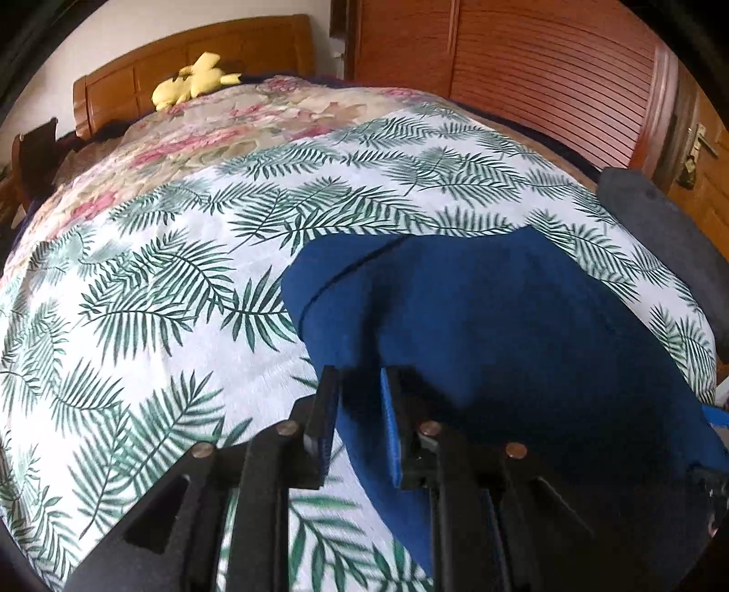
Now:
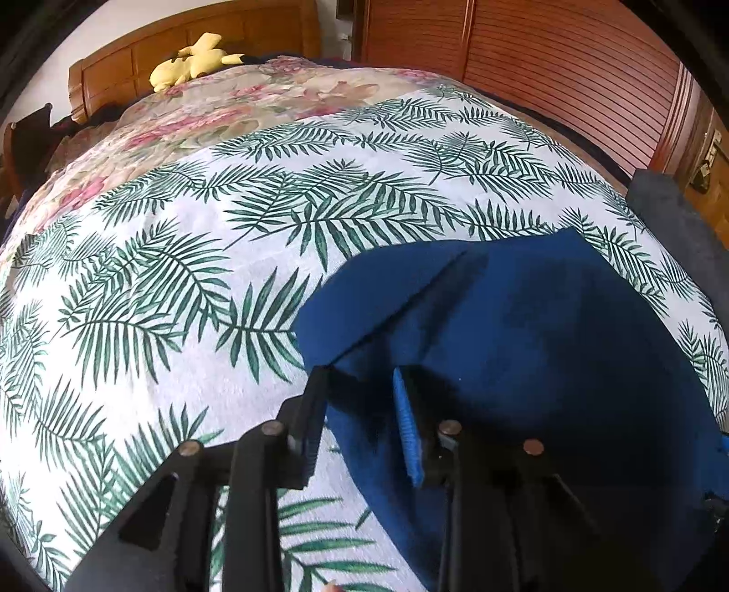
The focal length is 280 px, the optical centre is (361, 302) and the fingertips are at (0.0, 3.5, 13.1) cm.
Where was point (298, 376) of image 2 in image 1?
[284, 346]
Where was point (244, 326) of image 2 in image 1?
[244, 310]
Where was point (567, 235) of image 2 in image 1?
[525, 231]
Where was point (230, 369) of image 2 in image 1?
[232, 342]
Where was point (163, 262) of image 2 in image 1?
[176, 264]
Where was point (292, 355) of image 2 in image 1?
[281, 330]
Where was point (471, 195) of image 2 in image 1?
[441, 203]
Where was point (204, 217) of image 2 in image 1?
[211, 227]
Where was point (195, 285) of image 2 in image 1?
[204, 280]
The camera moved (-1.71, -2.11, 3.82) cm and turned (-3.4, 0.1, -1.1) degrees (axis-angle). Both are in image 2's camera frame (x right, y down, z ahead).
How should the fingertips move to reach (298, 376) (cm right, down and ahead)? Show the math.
Match in image 1: (284, 346)
Lens distortion: small
With the camera's turn undone = (284, 346) rotated by (3.4, -0.1, 1.1) degrees = (283, 328)
Parallax in y = 328 - 376 = -48 px
Pixels from centre = 328 - 302 = 26 px
Depth = (focal length · move down - pixels from centre · move ahead) / parallax = (280 · (-2.11) - 26 · 3.82) / (-48) = (-590.8 - 99.32) / (-48) = -690.12 / (-48) = 14.4 cm
Right of the camera ≈ -3.4 cm
Down from the camera ≈ 4.0 cm
Offset = (right, down, depth) - fingertips = (-3.4, 4.0, 14.4) - (0.0, 3.5, 13.1) = (-3.4, 0.5, 1.3) cm
Would closing now pinch that exact spot? maybe
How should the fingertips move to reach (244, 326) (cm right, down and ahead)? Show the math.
Match in image 1: (244, 310)
Lens distortion: small
With the camera's turn undone = (244, 310) rotated by (3.4, -0.1, 1.1) degrees = (243, 291)
Parallax in y = 291 - 326 = -35 px
Pixels from centre = 291 - 302 = -11 px
Depth = (focal length · move down - pixels from centre · move ahead) / parallax = (280 · (-2.11) - (-11) · 3.82) / (-35) = (-590.8 - (-42.02)) / (-35) = -548.78 / (-35) = 15.7 cm
Right of the camera ≈ -7.0 cm
Down from the camera ≈ 1.4 cm
Offset = (right, down, depth) - fingertips = (-7.0, 1.4, 15.7) - (0.0, 3.5, 13.1) = (-7.0, -2.1, 2.6) cm
Would closing now pinch that exact spot? no
